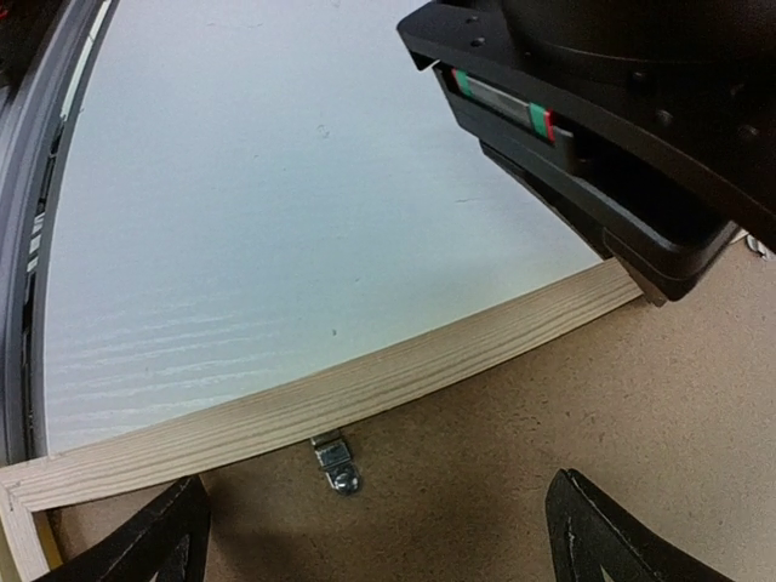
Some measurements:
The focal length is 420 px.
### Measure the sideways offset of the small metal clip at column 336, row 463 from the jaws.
1.1 centimeters left

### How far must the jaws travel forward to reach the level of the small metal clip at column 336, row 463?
1.7 centimeters

